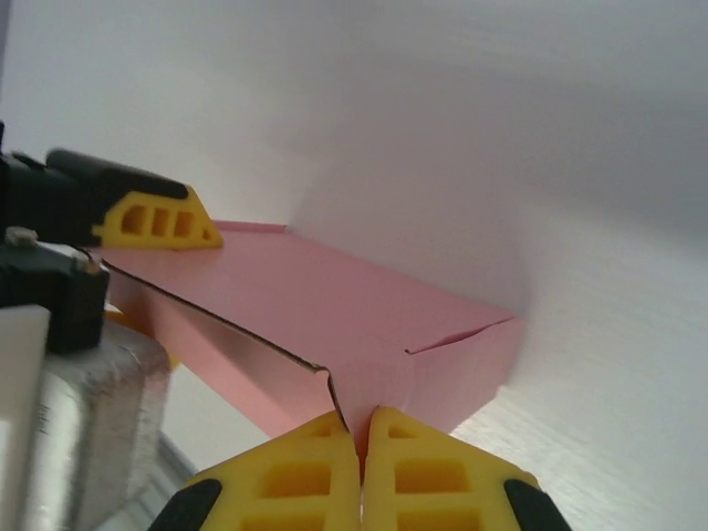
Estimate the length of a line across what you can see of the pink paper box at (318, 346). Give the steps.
True span ≈ 13.5 cm
Endpoints: (110, 268), (479, 407)
Span in pixels = √((479 − 110)² + (407 − 268)²) = 394 px
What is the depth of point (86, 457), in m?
0.087
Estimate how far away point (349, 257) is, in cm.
23.0
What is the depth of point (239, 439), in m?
0.286
